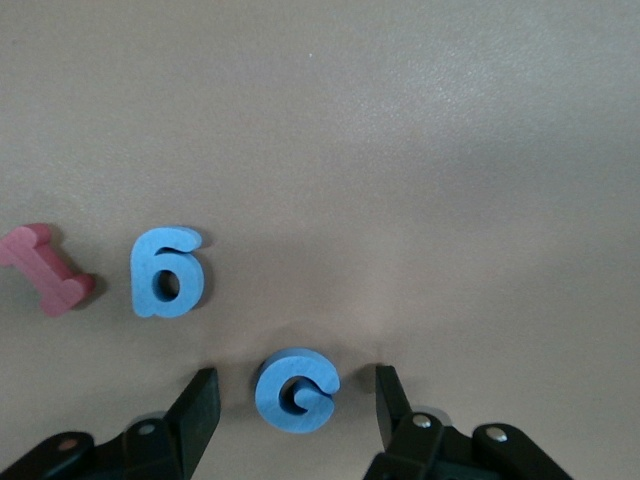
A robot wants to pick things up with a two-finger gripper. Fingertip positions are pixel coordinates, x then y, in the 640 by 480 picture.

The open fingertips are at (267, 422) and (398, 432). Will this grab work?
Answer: No

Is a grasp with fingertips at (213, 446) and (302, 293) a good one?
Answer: No

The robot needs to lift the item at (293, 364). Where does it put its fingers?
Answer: [[228, 386], [364, 385]]

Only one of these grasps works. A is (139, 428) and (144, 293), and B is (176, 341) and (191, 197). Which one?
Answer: B

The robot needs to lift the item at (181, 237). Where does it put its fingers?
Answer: [[162, 350], [170, 183]]

